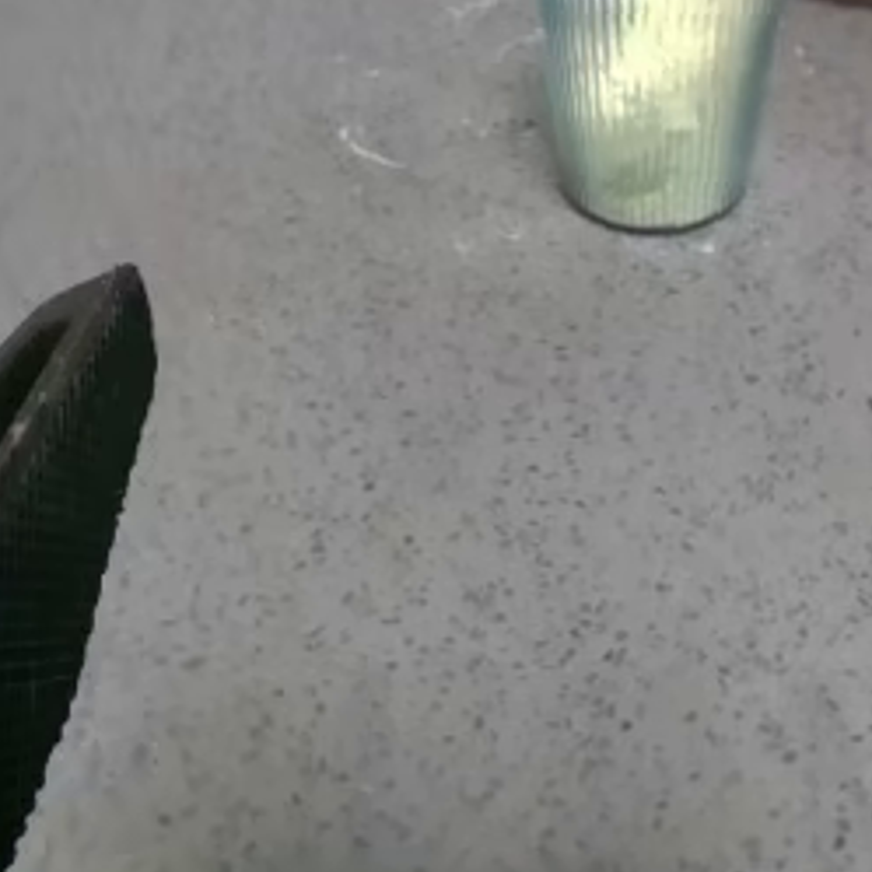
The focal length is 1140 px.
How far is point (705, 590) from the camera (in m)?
0.308
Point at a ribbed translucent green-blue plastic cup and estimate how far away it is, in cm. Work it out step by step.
Location: (660, 12)
Edges: (548, 42), (772, 42)
Size in pixels = 772 − 548 = 224 px
Real size ≈ 7.2 cm
Depth = focal length × real size / size in pixels = 1140 × 7.2 / 224 = 36.6 cm
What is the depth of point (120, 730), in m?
0.292
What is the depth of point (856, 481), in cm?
32.9
